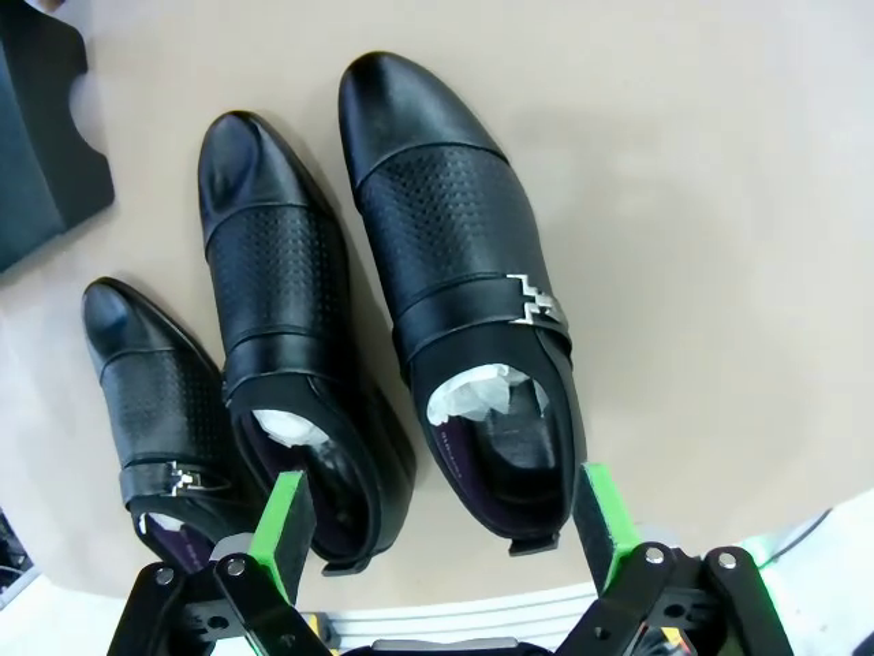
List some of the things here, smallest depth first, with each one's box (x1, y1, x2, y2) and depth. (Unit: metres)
- black leather shoe: [339, 52, 584, 555], 0.209 m
- black leather shoe: [198, 112, 415, 574], 0.228 m
- black leather shoe: [82, 277, 262, 571], 0.284 m

